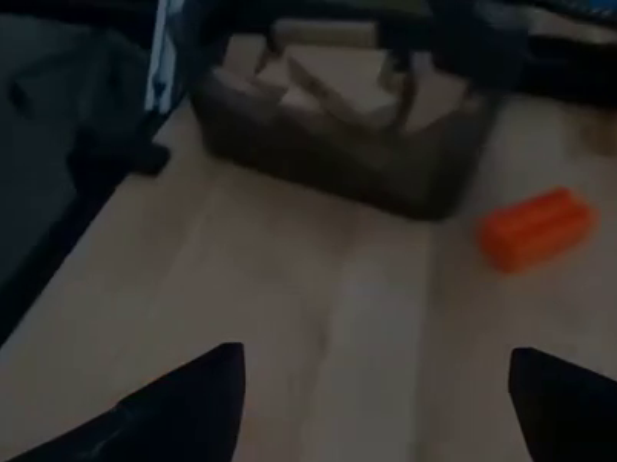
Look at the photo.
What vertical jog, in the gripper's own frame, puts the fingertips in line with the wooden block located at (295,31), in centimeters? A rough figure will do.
up by 10 centimeters
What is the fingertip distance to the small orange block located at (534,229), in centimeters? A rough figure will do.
21 centimeters
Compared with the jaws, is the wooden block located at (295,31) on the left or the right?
left
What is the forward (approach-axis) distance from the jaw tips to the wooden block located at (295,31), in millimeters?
300 millimeters
